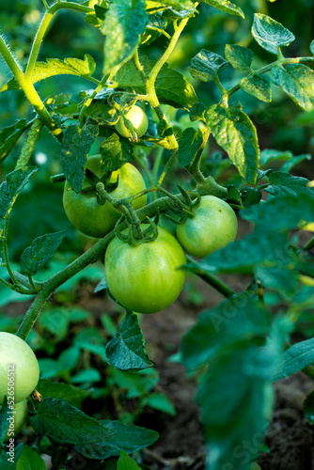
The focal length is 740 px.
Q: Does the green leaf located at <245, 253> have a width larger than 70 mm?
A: Nope.
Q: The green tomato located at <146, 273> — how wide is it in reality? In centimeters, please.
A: Around 6.2 cm.
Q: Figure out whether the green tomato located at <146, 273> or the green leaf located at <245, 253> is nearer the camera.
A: The green leaf.
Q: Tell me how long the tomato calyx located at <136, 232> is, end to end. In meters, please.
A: Around 0.033 m.
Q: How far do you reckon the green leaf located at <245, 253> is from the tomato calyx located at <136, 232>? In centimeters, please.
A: Around 14.4 cm.
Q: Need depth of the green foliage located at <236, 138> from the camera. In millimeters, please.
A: Around 542 mm.
